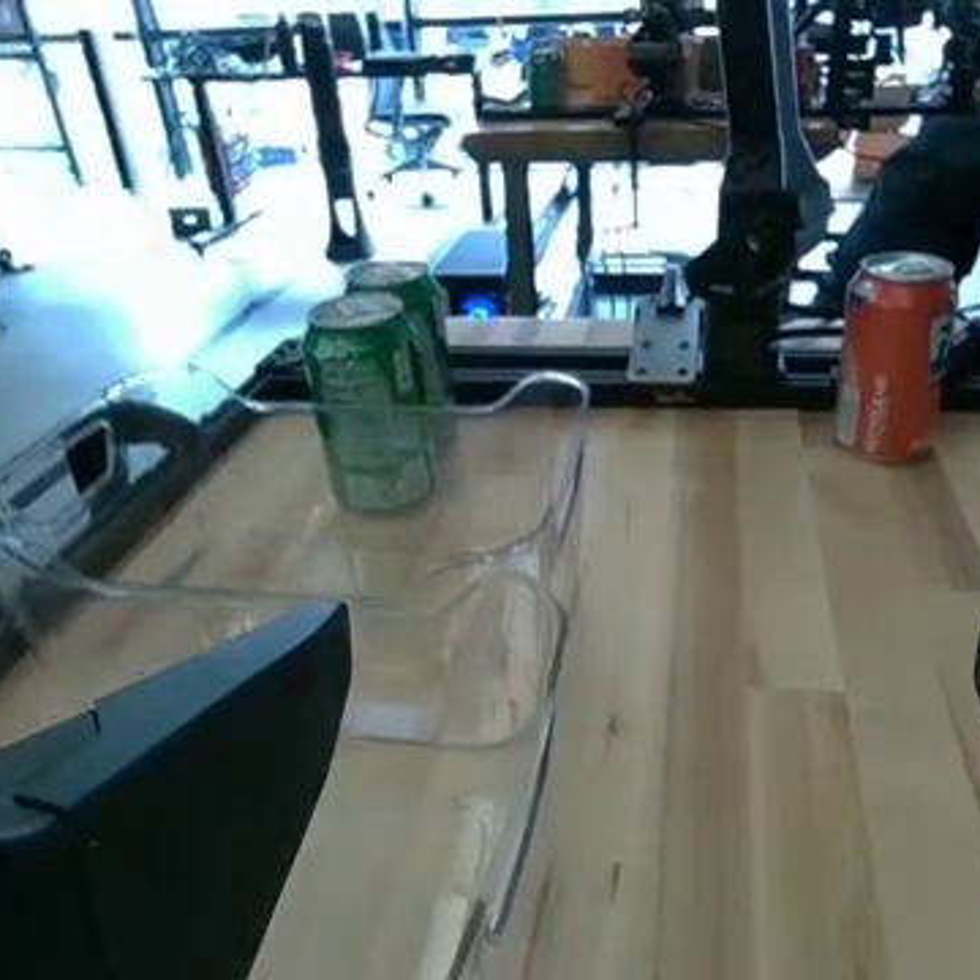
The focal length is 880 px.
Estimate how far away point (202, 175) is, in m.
4.306
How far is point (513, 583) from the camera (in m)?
0.480
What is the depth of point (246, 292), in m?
3.558
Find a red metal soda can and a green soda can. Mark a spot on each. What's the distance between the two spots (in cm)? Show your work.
Red metal soda can: pixel (902, 284), depth ≈ 51.6 cm
Green soda can: pixel (401, 281), depth ≈ 54.8 cm
Offset in the image plane ≈ 30.1 cm
Depth offset = 54.8 − 51.6 = 3.2 cm
Distance = √(offset in the image plane² + depth offset²) = √(30.1² + 3.2²) = 30.3 cm
